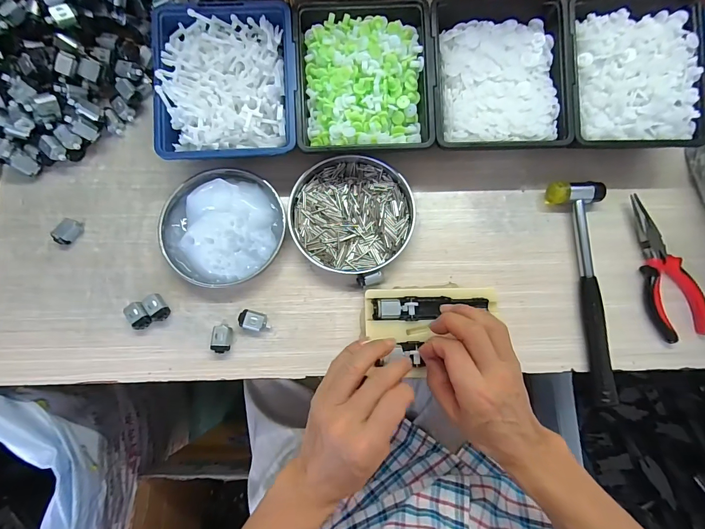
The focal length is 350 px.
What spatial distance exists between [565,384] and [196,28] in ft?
1.973

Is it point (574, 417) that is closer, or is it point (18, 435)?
point (18, 435)

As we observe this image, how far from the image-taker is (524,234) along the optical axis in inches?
15.75

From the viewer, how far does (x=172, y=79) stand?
0.361 meters

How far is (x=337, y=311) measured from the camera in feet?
1.241

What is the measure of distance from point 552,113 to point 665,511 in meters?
0.587

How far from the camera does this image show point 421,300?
360 mm

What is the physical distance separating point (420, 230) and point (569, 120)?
0.189 meters

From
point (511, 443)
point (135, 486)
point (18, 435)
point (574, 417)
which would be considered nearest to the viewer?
point (511, 443)

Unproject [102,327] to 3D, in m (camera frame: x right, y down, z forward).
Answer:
(-0.271, 0.069, 0.375)

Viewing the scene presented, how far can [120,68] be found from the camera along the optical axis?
0.404m

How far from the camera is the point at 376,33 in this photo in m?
0.364

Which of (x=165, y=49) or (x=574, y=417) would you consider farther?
(x=574, y=417)

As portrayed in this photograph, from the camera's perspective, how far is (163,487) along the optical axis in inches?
26.17

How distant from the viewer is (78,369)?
359 millimetres

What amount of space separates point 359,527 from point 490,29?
1.816 feet

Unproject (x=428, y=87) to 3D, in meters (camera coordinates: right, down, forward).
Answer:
(0.080, -0.187, 0.364)

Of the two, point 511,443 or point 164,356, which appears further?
point 164,356

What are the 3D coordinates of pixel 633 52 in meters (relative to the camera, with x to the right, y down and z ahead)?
(0.300, -0.227, 0.369)

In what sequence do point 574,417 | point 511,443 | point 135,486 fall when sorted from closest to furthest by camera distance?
1. point 511,443
2. point 574,417
3. point 135,486

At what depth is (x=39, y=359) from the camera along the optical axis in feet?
1.190

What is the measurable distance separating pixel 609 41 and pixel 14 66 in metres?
0.635

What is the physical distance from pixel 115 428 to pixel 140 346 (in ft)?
0.815
